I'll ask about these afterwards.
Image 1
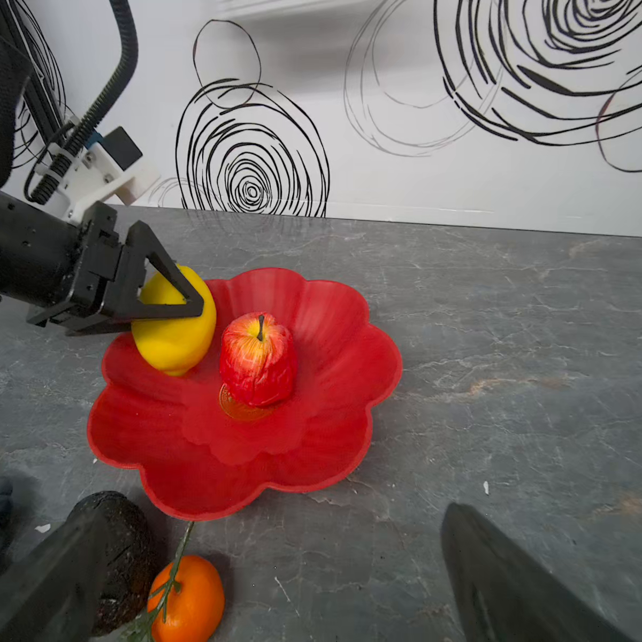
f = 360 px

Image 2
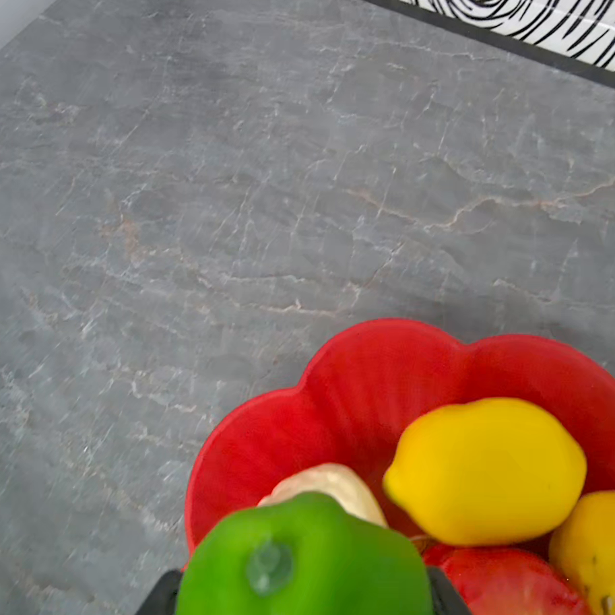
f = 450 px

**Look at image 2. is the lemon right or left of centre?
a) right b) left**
a

